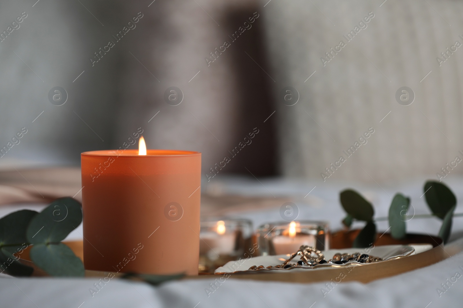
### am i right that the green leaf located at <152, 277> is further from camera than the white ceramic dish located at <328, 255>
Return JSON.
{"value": false}

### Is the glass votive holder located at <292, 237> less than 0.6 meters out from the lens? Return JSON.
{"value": true}

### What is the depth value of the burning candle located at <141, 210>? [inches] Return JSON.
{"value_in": 14.4}

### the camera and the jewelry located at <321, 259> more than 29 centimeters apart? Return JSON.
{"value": true}

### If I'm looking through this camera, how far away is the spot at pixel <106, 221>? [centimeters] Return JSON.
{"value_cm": 36.8}

